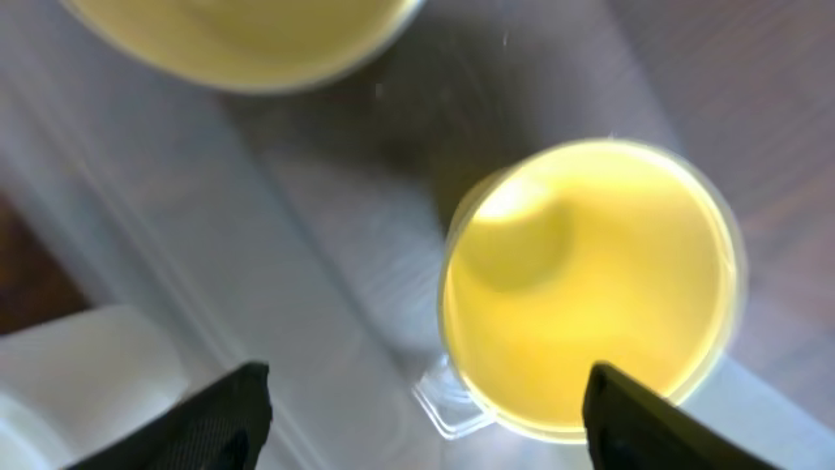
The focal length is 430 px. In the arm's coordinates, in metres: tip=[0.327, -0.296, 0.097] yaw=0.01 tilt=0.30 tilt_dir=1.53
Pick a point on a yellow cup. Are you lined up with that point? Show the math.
Yellow cup: pixel (592, 276)
Spot straight below the gripper: (416, 276)
Offset right in the picture ≈ 0.070 m
Offset up in the picture ≈ 0.006 m
Picture right, in the arm's axes = (cos(yaw), sin(yaw)) = (cos(0.01), sin(0.01)) = (1.000, 0.010)
Picture up, in the arm's axes = (-sin(yaw), cos(yaw)) = (-0.010, 1.000)
Move = offset right * picture right + offset up * picture up = 0.070 * (1.000, 0.010) + 0.006 * (-0.010, 1.000) = (0.070, 0.007) m
Goal = tip + move = (0.327, -0.296) + (0.070, 0.007) = (0.397, -0.289) m
Length of the move = sqrt(0.070^2 + 0.007^2) = 0.070 m
Lined up (within 0.02 m)? 0.070 >= 0.02, so no
